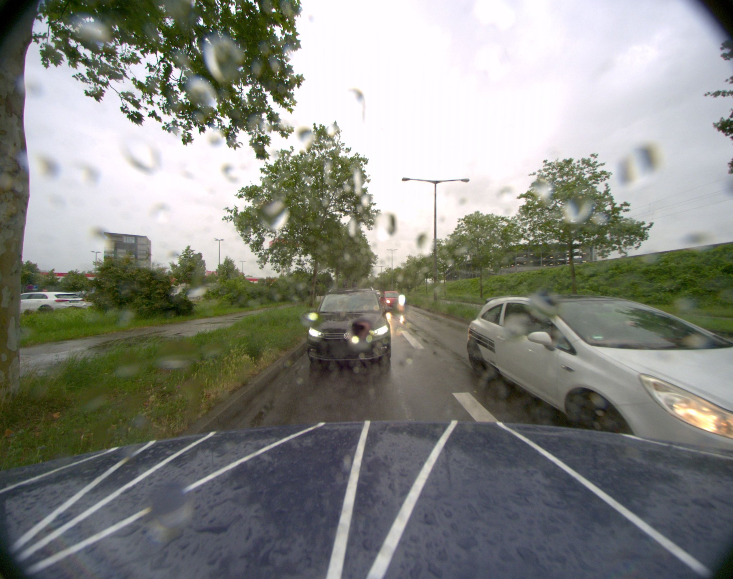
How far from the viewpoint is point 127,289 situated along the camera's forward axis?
13.0 meters

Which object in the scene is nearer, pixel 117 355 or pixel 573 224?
pixel 117 355

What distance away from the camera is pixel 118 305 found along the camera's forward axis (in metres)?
12.6

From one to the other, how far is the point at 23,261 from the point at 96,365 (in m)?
46.9

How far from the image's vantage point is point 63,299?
15.3 meters

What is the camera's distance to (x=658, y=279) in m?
25.1

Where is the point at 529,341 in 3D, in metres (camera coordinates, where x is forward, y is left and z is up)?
(3.74, -2.35, -0.71)

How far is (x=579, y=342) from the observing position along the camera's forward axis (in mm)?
3675

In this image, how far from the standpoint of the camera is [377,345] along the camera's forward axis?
5.06 m

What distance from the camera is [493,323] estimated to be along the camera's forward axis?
476 cm

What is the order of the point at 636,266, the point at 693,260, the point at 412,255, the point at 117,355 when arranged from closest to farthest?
the point at 117,355
the point at 693,260
the point at 636,266
the point at 412,255

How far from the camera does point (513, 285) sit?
50.2m

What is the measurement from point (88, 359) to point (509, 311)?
7170mm

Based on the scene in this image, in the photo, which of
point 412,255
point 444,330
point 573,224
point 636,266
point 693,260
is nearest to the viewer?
point 444,330

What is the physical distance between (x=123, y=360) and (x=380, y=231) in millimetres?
15254

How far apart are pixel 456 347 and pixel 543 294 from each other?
1498 inches

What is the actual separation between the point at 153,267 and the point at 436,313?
16.5 metres

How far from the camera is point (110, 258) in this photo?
40.9 ft

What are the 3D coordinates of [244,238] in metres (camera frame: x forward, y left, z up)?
(13.56, 6.53, 2.85)

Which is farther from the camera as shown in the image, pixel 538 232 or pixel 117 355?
pixel 538 232

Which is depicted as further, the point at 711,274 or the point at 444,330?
the point at 711,274

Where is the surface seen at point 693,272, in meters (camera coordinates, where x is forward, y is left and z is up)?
(23.02, -29.15, 1.81)

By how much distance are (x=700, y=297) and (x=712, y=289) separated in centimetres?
88
